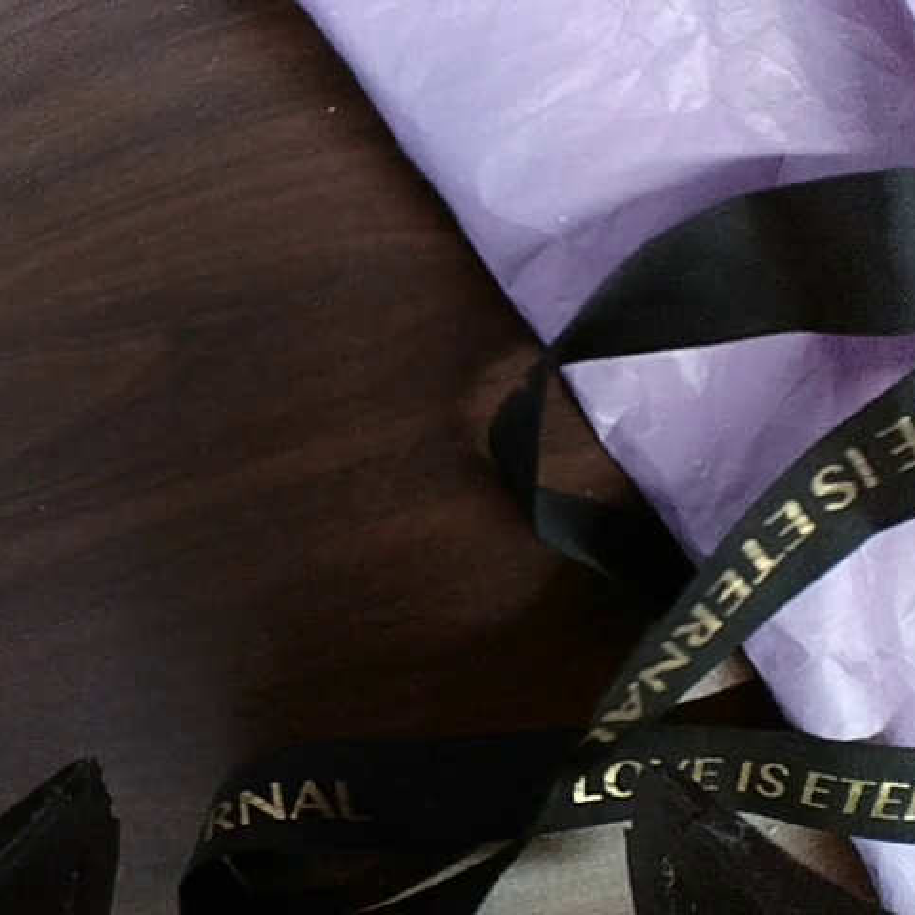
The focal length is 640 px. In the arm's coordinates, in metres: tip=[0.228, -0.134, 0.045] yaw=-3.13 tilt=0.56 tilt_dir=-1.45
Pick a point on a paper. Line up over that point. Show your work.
Paper: at (574, 124)
Going straight down, the gripper lands at: (381, 756)
Gap right in the picture ≈ 0.039 m
Gap up in the picture ≈ 0.124 m
Picture right, in the arm's axes = (cos(yaw), sin(yaw)) = (cos(-3.13), sin(-3.13)) = (-1.000, -0.012)
Picture up, in the arm's axes = (-sin(yaw), cos(yaw)) = (0.012, -1.000)
Move = gap right × picture right + gap up × picture up = 0.039 × (-1.000, -0.012) + 0.124 × (0.012, -1.000) = (-0.038, -0.124) m
Target = tip + move = (0.228, -0.134) + (-0.038, -0.124) = (0.190, -0.258) m
Length of the move = √((-0.038)² + (-0.124)²) = 0.130 m
Lined up before moving (within 0.02 m)? 0.130 ≥ 0.02, so no
